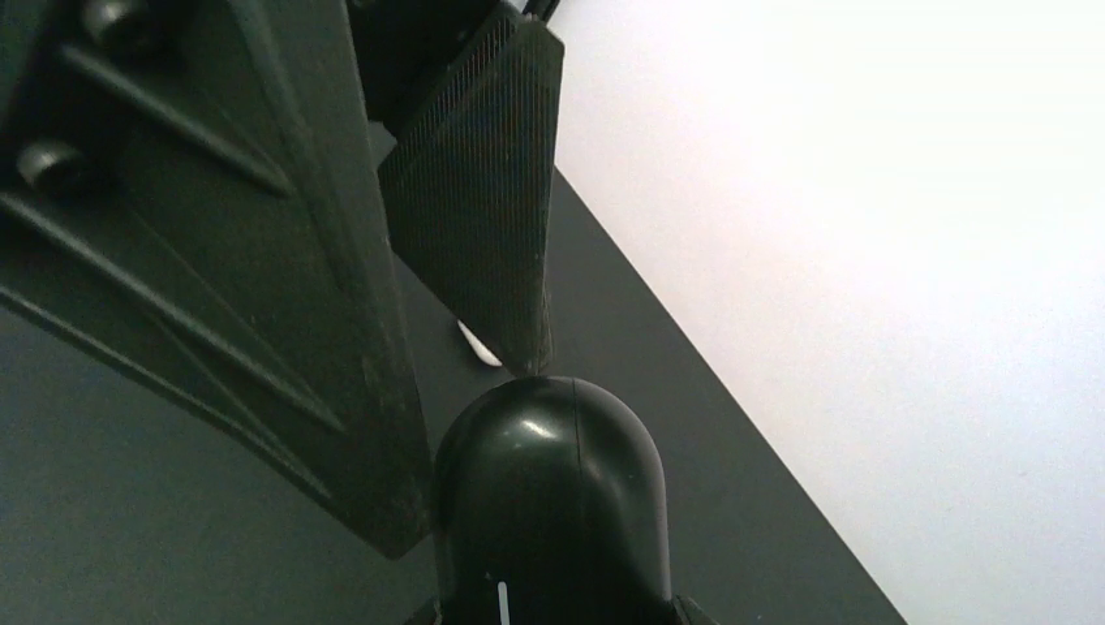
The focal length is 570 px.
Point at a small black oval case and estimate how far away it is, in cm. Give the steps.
Position in the image: (550, 508)
Endpoints: (435, 501), (665, 501)
Size in the image = 665 - 435 = 230 px
Actual size: about 3.8 cm
Depth = focal length * actual size / size in the image = 570 * 3.8 / 230 = 9.4 cm
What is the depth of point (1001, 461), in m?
0.55
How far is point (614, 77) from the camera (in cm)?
76.7
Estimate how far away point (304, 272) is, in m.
0.07
